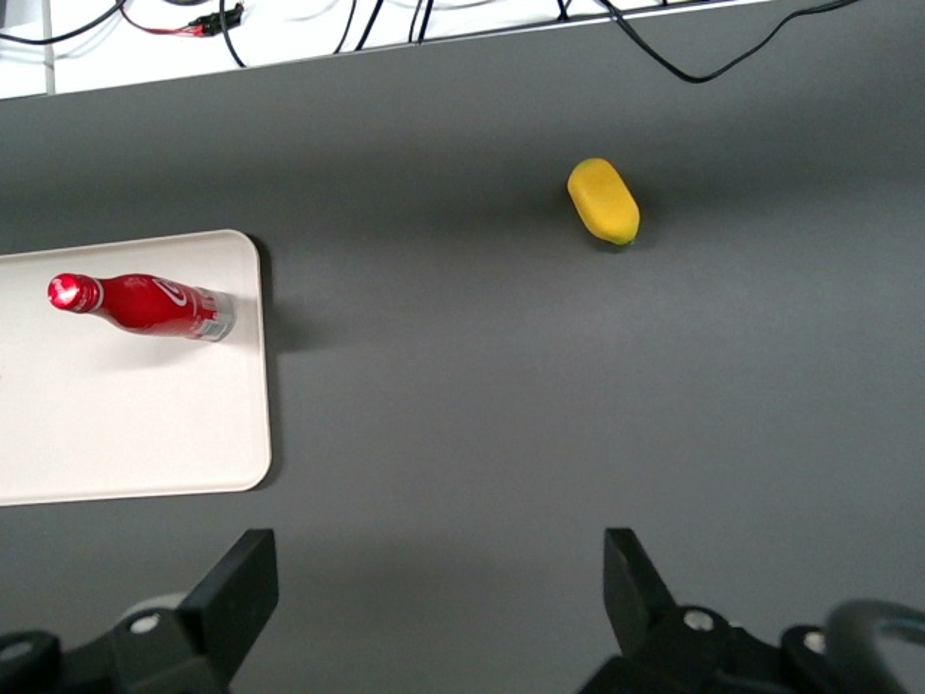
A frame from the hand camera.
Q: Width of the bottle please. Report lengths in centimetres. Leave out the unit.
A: 5.1
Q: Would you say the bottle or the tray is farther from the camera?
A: tray
